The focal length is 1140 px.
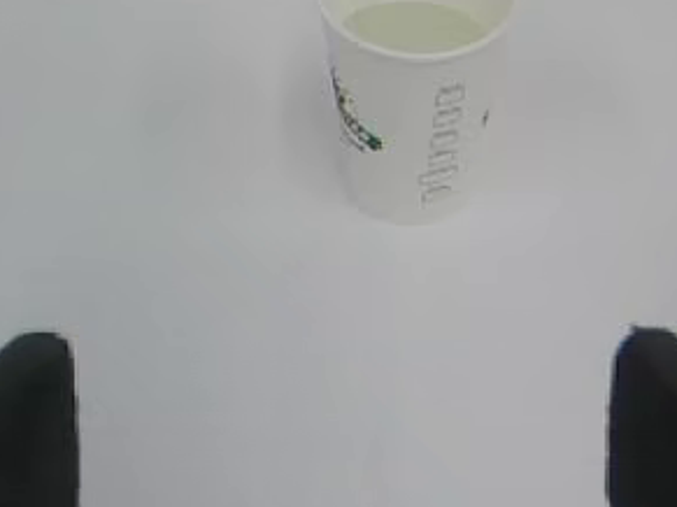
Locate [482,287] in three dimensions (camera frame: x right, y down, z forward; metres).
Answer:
(0.062, 0.014, 0.494)

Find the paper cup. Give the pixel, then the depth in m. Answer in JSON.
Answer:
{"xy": [415, 68], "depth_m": 0.423}

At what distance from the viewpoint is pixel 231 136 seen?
0.56 meters

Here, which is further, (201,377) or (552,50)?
(552,50)

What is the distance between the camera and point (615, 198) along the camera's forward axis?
0.53 meters

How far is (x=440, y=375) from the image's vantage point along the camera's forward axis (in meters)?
0.47

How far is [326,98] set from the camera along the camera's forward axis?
571 millimetres

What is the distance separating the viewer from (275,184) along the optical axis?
53.5 cm

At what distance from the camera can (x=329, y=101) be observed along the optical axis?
570 mm

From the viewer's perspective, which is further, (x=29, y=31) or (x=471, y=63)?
(x=29, y=31)

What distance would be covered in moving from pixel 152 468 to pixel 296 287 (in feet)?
0.33

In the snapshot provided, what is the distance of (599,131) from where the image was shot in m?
0.55

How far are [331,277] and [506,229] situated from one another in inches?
3.24

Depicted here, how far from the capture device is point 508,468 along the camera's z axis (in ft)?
1.45

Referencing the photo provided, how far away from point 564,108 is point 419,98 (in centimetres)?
14.9

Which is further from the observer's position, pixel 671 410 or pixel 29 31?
pixel 29 31

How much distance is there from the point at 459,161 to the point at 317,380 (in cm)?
11.0

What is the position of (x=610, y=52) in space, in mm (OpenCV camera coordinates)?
(142, -105, 590)
